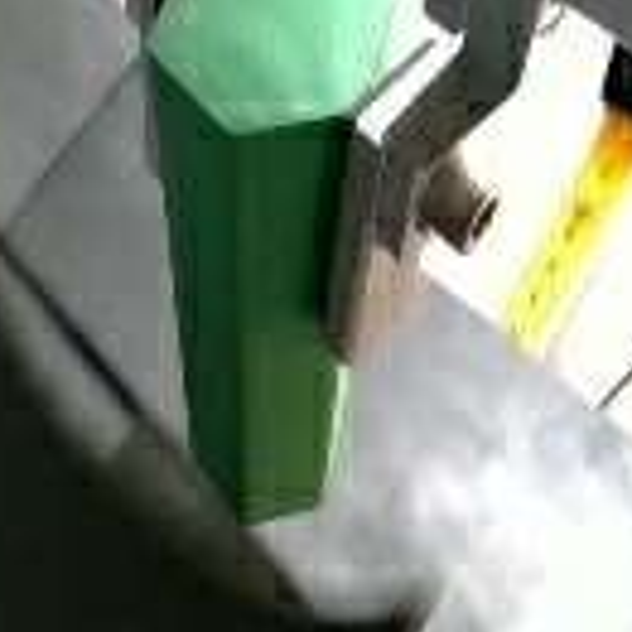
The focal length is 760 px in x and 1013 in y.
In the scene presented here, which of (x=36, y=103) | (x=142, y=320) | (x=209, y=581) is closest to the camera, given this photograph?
(x=209, y=581)

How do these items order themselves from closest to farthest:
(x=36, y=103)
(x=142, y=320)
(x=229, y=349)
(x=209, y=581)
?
(x=209, y=581) → (x=229, y=349) → (x=142, y=320) → (x=36, y=103)

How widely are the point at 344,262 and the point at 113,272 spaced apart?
352mm

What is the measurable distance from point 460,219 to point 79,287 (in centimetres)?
36.4

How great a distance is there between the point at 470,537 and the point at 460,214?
0.271m

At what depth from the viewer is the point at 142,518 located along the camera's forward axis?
107mm

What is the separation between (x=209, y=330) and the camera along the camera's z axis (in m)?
0.141

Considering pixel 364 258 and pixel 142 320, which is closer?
pixel 364 258

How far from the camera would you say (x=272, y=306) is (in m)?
0.131

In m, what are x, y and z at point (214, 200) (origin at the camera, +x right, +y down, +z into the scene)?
(-0.016, -0.014, 0.119)

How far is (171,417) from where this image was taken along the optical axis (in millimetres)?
383

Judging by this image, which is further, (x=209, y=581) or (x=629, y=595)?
(x=629, y=595)

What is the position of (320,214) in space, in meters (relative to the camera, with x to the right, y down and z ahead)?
(0.000, -0.012, 0.121)

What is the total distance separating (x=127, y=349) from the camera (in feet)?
1.346

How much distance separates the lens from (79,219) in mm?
477

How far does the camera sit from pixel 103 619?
0.347ft

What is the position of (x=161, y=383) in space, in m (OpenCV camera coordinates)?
(-0.083, 0.027, 0.397)

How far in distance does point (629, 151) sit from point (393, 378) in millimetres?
210

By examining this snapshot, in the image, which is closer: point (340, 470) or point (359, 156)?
point (359, 156)

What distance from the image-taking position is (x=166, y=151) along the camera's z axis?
12.5 centimetres

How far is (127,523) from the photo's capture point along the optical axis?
4.23 inches

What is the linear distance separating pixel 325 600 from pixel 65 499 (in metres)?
0.234

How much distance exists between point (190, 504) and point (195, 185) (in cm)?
11.4
